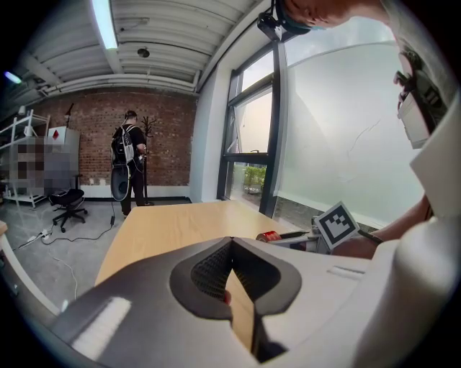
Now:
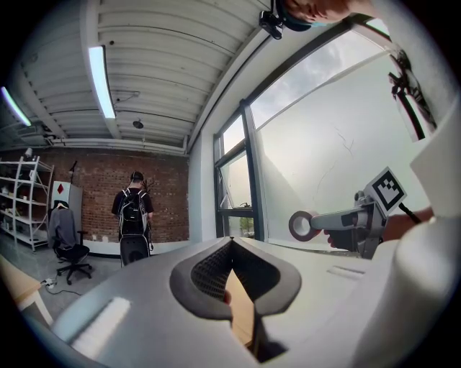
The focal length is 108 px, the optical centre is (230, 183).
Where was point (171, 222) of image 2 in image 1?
[171, 165]
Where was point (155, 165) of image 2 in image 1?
[159, 102]
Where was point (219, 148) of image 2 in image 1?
[236, 86]
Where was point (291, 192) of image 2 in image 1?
[321, 140]
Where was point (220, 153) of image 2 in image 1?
[236, 91]
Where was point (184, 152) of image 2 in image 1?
[193, 89]
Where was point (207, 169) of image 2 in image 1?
[218, 110]
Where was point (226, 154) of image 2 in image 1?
[243, 92]
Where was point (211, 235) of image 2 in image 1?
[212, 181]
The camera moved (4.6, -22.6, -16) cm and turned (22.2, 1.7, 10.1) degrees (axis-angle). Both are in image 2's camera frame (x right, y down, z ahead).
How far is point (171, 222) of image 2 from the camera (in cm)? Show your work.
Match in image 1: (171, 165)
Lens distortion: too large to triangulate
Estimated depth: about 233.6 cm
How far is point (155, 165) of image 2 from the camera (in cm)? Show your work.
Match in image 1: (159, 102)
Lens distortion: too large to triangulate
Estimated depth: about 237.8 cm
